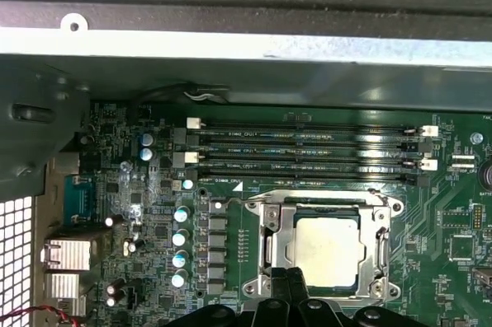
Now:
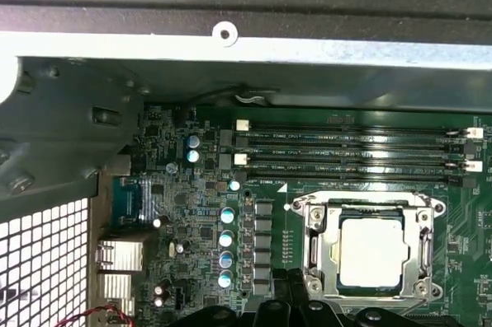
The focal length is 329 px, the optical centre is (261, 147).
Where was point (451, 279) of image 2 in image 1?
[409, 279]
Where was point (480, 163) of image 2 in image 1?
[435, 162]
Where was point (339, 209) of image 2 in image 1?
[294, 208]
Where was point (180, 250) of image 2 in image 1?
[132, 249]
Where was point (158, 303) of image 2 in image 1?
[111, 303]
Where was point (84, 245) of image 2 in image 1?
[27, 244]
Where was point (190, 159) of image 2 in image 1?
[143, 157]
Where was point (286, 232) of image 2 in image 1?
[242, 231]
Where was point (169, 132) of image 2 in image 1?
[124, 130]
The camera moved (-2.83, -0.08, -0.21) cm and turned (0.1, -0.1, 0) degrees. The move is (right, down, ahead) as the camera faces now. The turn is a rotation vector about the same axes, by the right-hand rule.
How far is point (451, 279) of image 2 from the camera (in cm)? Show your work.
In image 1: (409, 279)
Lens distortion: small
Without the rotation = (409, 279) rotated by (-0.1, 0.1, 0) degrees = (410, 280)
Disparity in x = 410 − 451 = -41 px
Pixels from centre = 410 − 261 = 149 px
Depth = (focal length × move right − pixels from centre × move ahead) ÷ disparity = (329 × (-2.83) − 149 × (-0.21)) ÷ (-41) = (-931.07 − (-31.29)) ÷ (-41) = -899.78 ÷ (-41) = 21.9 cm
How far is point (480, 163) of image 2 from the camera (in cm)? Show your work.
In image 1: (435, 162)
Lens distortion: small
Without the rotation = (435, 162) rotated by (-0.1, 0.1, 0) degrees = (436, 163)
Disparity in x = 436 − 480 = -44 px
Pixels from centre = 436 − 261 = 175 px
Depth = (focal length × move right − pixels from centre × move ahead) ÷ disparity = (329 × (-2.83) − 175 × (-0.21)) ÷ (-44) = (-931.07 − (-36.75)) ÷ (-44) = -894.32 ÷ (-44) = 20.3 cm
